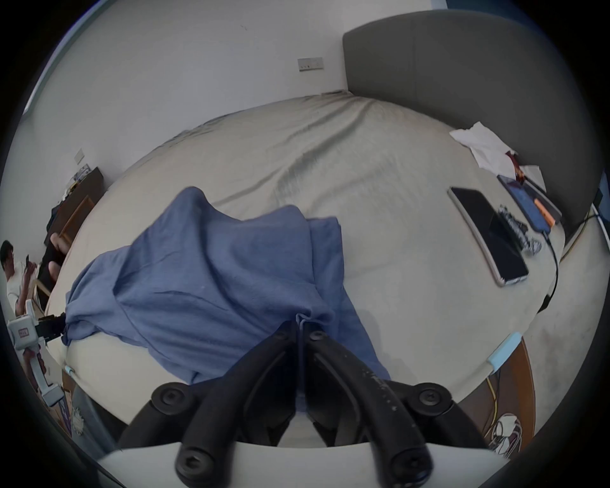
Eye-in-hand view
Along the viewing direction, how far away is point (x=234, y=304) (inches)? It's roughly 5.2 in from the lens.
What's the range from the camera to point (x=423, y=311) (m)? Its depth is about 0.118 m.
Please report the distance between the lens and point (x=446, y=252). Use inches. I'd say 5.7 in.
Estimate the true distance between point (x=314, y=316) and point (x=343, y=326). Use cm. They're about 2.9 cm apart.
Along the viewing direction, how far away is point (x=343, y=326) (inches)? I'd say 4.7 in.
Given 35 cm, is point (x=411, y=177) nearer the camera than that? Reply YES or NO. YES.
